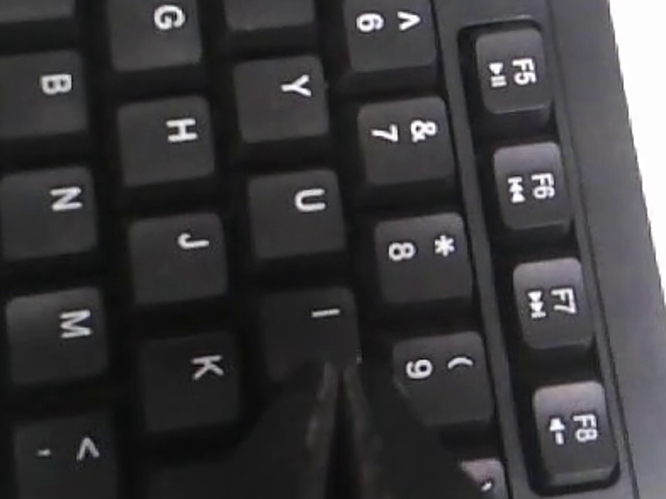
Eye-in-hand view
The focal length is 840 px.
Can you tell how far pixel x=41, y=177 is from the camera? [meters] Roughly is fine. 0.13
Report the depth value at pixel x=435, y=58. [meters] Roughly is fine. 0.14
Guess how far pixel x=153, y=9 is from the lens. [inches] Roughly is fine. 5
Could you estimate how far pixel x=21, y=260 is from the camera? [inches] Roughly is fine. 5
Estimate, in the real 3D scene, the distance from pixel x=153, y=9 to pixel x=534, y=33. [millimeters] 62
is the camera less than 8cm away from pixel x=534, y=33 no
